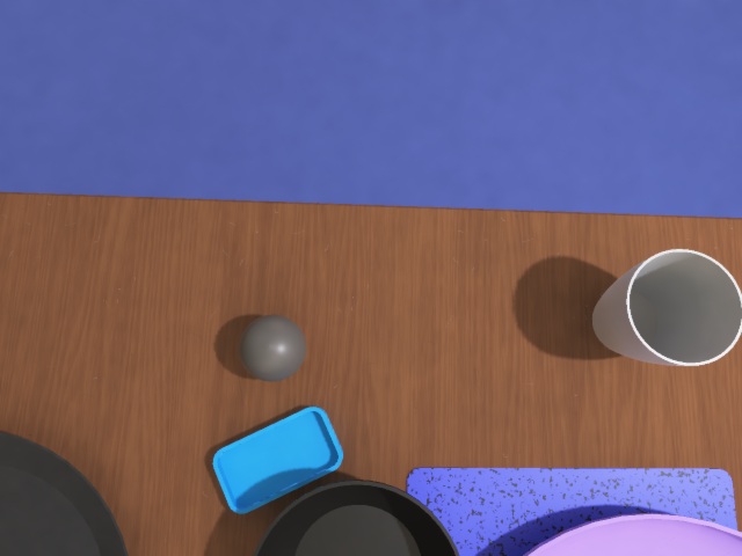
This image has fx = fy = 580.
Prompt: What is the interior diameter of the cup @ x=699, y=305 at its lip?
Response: 6.0 cm.

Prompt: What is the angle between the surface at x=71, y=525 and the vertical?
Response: 90°.

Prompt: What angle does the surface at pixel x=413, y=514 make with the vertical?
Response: 32°.

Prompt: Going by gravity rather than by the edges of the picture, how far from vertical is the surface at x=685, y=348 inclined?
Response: 8°.

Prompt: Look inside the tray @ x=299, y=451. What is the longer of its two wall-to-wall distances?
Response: 7.0 cm.

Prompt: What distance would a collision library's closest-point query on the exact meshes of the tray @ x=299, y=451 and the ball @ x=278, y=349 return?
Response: 2.3 cm.

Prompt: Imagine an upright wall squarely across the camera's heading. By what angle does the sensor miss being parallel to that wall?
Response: 79°.

